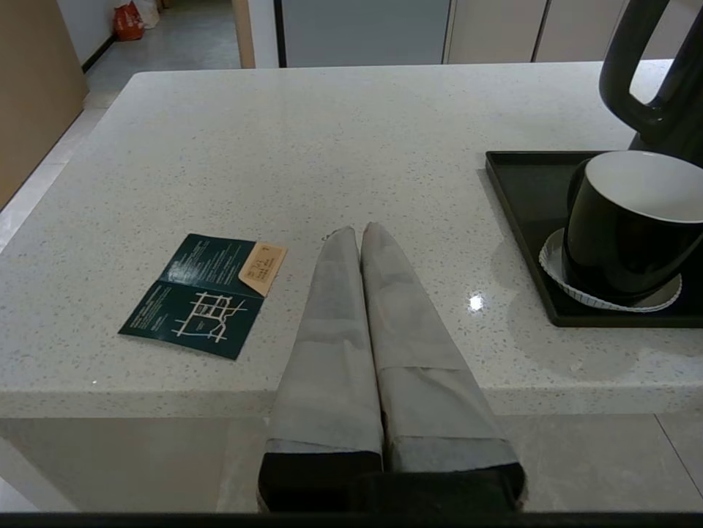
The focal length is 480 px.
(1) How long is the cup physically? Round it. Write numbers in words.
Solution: five inches
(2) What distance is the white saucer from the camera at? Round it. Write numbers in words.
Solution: fourteen inches
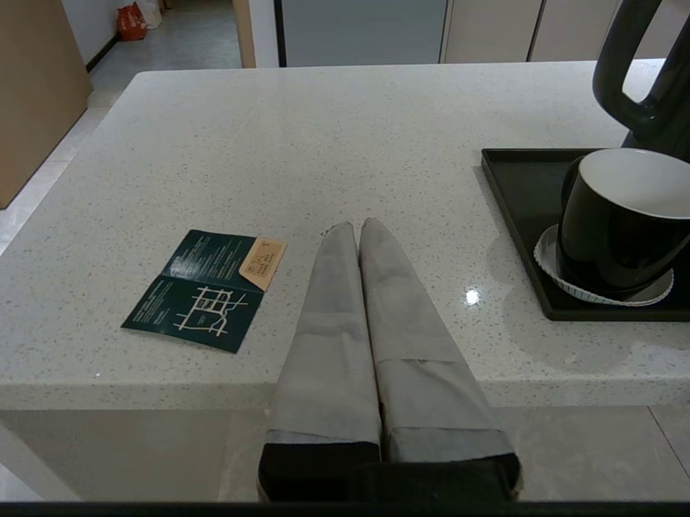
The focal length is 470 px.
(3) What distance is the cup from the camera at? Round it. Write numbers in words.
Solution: thirteen inches
